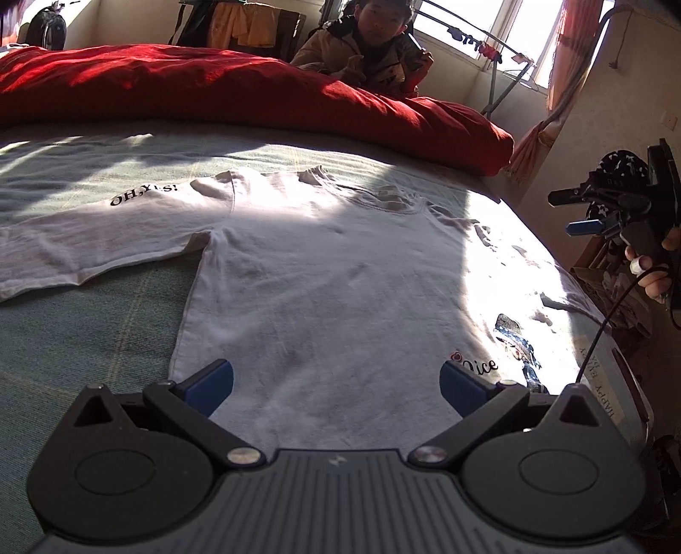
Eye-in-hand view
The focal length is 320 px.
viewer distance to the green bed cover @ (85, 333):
7.0 inches
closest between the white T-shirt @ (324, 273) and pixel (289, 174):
the white T-shirt @ (324, 273)
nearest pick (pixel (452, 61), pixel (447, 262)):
pixel (447, 262)
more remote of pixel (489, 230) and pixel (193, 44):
pixel (193, 44)
